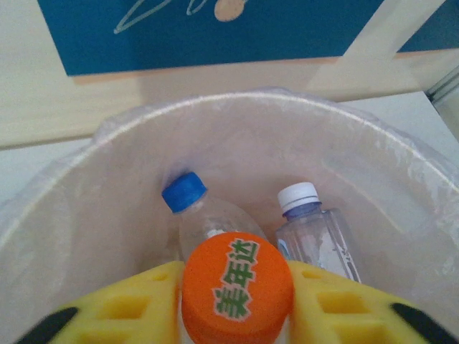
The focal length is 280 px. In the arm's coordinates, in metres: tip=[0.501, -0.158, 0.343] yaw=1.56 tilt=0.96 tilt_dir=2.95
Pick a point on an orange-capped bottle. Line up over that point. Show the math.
Orange-capped bottle: pixel (237, 287)
Spot straight below the gripper: (234, 276)
Gap right in the picture ≈ -0.004 m
Gap up in the picture ≈ -0.005 m
Picture right, in the arm's axes = (cos(yaw), sin(yaw)) = (cos(1.56), sin(1.56)) = (0.011, 1.000)
Picture up, in the arm's axes = (-sin(yaw), cos(yaw)) = (-1.000, 0.011)
Move = gap right × picture right + gap up × picture up = -0.004 × (0.011, 1.000) + (-0.005) × (-1.000, 0.011) = (0.005, -0.004) m
New position = tip + move = (0.501, -0.158) + (0.005, -0.004) = (0.506, -0.162) m
Length of the move = √(0.005² + (-0.004)²) = 0.006 m
Lined up before the move (within 0.02 m)? 0.006 < 0.02, so yes
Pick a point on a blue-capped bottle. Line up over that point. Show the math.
Blue-capped bottle: pixel (184, 191)
Spot straight below the gripper: (234, 276)
Gap right in the picture ≈ -0.013 m
Gap up in the picture ≈ 0.069 m
Picture right, in the arm's axes = (cos(yaw), sin(yaw)) = (cos(1.56), sin(1.56)) = (0.011, 1.000)
Picture up, in the arm's axes = (-sin(yaw), cos(yaw)) = (-1.000, 0.011)
Move = gap right × picture right + gap up × picture up = -0.013 × (0.011, 1.000) + 0.069 × (-1.000, 0.011) = (-0.069, -0.012) m
New position = tip + move = (0.501, -0.158) + (-0.069, -0.012) = (0.432, -0.170) m
Length of the move = √((-0.069)² + (-0.012)²) = 0.070 m
Lined up before the move (within 0.02 m)? 0.070 ≥ 0.02, so no
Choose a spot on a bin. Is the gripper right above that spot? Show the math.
Bin: pixel (86, 215)
Spot straight below the gripper: (234, 276)
Gap right in the picture ≈ -0.061 m
Gap up in the picture ≈ 0.031 m
Picture right, in the arm's axes = (cos(yaw), sin(yaw)) = (cos(1.56), sin(1.56)) = (0.011, 1.000)
Picture up, in the arm's axes = (-sin(yaw), cos(yaw)) = (-1.000, 0.011)
Move = gap right × picture right + gap up × picture up = -0.061 × (0.011, 1.000) + 0.031 × (-1.000, 0.011) = (-0.032, -0.061) m
New position = tip + move = (0.501, -0.158) + (-0.032, -0.061) = (0.469, -0.219) m
Length of the move = √((-0.032)² + (-0.061)²) = 0.069 m
Lined up (within 0.02 m)? 0.069 ≥ 0.02, so no
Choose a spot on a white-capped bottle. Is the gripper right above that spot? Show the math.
White-capped bottle: pixel (315, 229)
Spot straight below the gripper: (234, 276)
Gap right in the picture ≈ 0.082 m
Gap up in the picture ≈ 0.045 m
Picture right, in the arm's axes = (cos(yaw), sin(yaw)) = (cos(1.56), sin(1.56)) = (0.011, 1.000)
Picture up, in the arm's axes = (-sin(yaw), cos(yaw)) = (-1.000, 0.011)
Move = gap right × picture right + gap up × picture up = 0.082 × (0.011, 1.000) + 0.045 × (-1.000, 0.011) = (-0.044, 0.082) m
New position = tip + move = (0.501, -0.158) + (-0.044, 0.082) = (0.457, -0.076) m
Length of the move = √((-0.044)² + 0.082²) = 0.093 m
Lined up (within 0.02 m)? 0.093 ≥ 0.02, so no
